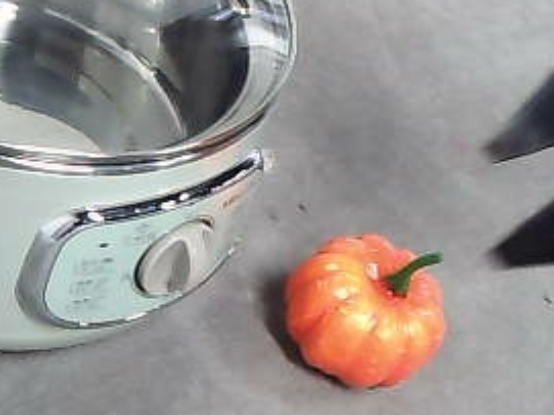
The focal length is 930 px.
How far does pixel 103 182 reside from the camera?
0.350 m

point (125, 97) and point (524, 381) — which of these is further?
point (524, 381)

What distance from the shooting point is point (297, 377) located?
48.6 cm

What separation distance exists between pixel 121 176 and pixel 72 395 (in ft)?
0.436

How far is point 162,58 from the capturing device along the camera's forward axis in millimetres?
477

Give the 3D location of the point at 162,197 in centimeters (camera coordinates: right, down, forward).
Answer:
(-4.6, -0.4, 37.1)

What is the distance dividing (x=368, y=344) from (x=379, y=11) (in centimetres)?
37.2

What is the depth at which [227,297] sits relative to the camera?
19.90 inches

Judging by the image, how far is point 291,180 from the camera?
1.934 ft

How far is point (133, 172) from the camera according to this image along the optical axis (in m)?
0.354

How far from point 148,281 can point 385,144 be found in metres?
0.284

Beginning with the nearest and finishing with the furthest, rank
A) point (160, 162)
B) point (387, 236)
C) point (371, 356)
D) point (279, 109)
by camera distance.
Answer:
1. point (160, 162)
2. point (371, 356)
3. point (387, 236)
4. point (279, 109)

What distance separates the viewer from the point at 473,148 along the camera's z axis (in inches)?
26.67

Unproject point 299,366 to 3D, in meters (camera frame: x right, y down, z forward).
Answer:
(0.012, 0.085, 0.490)

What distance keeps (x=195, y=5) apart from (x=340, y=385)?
208 mm

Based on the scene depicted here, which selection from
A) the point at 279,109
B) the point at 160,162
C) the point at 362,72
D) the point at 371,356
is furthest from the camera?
the point at 362,72

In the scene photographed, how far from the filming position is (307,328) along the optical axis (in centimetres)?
47.3

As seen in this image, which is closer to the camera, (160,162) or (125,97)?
(160,162)

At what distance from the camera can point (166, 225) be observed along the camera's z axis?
38.5cm

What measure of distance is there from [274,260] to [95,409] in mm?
152

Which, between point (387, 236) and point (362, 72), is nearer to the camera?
point (387, 236)

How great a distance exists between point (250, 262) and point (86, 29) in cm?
15.5

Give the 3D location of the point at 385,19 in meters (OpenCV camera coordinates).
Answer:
(0.083, -0.146, 0.754)
